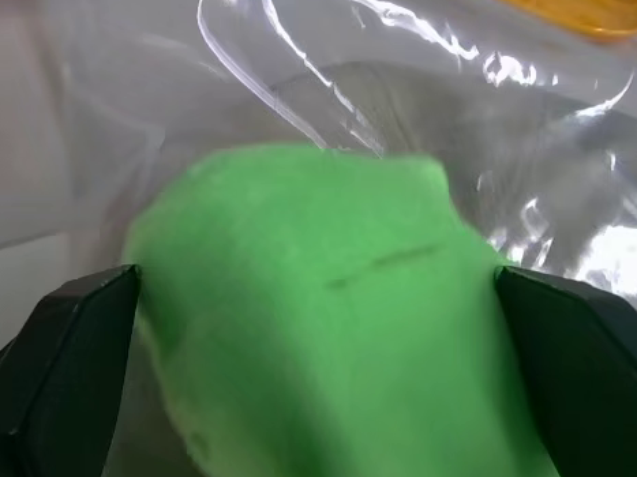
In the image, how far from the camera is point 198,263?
9.0cm

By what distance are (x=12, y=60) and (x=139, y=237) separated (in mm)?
173

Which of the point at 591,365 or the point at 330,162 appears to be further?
the point at 330,162

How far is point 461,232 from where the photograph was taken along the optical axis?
0.106 m

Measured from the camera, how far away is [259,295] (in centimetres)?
8.3

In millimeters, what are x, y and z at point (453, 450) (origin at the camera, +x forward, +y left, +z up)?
(82, -20, -32)

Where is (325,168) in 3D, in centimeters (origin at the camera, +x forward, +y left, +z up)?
(10.4, -0.1, 1.3)

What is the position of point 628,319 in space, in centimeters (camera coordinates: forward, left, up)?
(7.7, -4.2, -1.1)

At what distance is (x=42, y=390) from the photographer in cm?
6.0

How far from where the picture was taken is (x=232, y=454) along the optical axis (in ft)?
0.273

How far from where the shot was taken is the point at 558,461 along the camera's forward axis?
0.083 metres

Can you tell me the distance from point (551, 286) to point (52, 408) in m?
0.075

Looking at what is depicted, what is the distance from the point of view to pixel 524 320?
9.3 cm

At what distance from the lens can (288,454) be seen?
3.04 inches

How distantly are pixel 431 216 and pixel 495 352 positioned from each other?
2.7 centimetres

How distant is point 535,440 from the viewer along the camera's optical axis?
0.088m

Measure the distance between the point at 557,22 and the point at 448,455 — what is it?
36.2 cm
